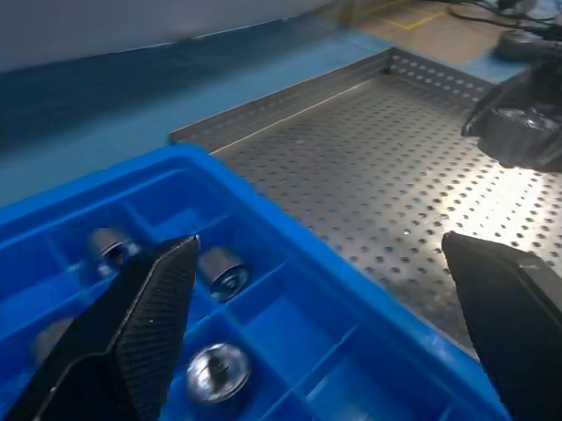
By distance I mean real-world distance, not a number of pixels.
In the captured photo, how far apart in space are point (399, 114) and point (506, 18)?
62.3 centimetres

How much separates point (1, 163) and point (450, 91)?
1.805 ft

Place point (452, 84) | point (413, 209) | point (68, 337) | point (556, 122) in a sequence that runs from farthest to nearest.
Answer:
point (452, 84) > point (413, 209) > point (556, 122) > point (68, 337)

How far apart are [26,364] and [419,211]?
0.30 metres

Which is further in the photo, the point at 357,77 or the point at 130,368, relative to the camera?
the point at 357,77

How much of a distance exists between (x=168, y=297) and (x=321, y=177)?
0.28 m

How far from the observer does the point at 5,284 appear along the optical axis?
8.40 inches

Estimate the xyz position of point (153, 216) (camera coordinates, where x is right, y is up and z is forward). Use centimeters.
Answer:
(-9.3, -0.4, 26.3)

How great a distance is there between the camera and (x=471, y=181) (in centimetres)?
36.3

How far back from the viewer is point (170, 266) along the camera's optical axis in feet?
0.28

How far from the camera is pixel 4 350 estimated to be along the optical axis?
0.17 meters

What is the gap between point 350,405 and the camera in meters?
0.19

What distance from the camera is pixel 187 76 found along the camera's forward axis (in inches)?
19.50

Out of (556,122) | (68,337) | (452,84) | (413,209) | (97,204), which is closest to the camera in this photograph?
(68,337)

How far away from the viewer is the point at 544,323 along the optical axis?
6.3 centimetres

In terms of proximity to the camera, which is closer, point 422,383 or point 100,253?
point 422,383

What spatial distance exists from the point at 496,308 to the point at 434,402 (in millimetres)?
121

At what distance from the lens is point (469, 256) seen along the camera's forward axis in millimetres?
88

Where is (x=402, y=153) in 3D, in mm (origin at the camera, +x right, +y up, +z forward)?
(134, 63, 392)

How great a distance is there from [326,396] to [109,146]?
316 millimetres

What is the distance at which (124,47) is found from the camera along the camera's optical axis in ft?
1.71

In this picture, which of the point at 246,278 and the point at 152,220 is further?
the point at 152,220

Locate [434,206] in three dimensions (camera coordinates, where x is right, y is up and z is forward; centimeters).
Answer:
(14.3, 0.4, 33.0)
